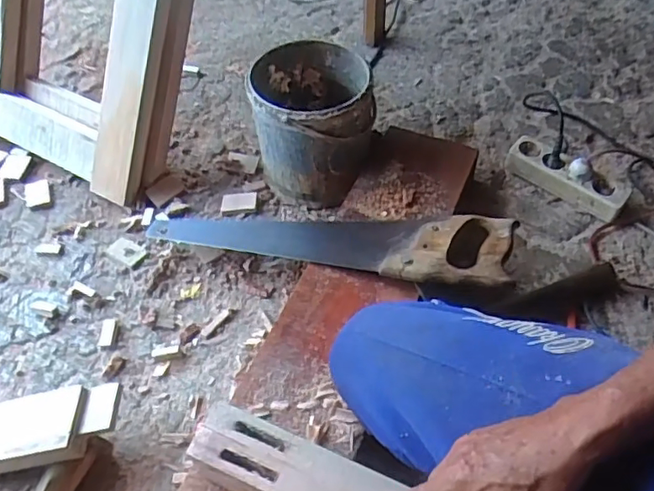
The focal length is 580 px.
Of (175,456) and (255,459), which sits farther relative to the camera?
(175,456)

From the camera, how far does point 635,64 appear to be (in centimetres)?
115.3

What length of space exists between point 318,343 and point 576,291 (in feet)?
1.216

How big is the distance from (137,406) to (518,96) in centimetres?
84.0

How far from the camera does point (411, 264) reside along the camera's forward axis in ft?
2.357

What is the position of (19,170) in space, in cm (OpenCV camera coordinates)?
(-49.4, -12.1, 98.1)

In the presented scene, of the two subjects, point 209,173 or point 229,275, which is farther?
point 209,173

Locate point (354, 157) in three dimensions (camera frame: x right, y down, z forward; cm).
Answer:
(4.2, -13.0, 85.2)

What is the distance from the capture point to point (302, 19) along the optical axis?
4.091 ft

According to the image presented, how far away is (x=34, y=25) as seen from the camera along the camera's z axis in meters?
0.961

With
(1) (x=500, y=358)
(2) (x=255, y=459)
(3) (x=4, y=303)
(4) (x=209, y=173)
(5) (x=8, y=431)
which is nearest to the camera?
(1) (x=500, y=358)

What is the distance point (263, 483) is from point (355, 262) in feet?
1.003

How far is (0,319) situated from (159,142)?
330mm

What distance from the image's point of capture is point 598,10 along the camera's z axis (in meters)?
1.269

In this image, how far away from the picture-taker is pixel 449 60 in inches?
45.14

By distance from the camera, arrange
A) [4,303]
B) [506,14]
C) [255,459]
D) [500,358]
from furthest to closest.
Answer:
1. [506,14]
2. [4,303]
3. [255,459]
4. [500,358]

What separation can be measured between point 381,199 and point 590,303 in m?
0.329

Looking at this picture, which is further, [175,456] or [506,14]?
[506,14]

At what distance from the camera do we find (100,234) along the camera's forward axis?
903 mm

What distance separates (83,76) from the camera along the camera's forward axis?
1155 mm

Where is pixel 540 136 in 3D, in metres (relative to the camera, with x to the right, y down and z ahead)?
(0.382, -0.195, 1.004)

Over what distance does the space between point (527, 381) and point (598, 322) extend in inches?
14.38

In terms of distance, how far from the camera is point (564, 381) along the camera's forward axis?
455mm
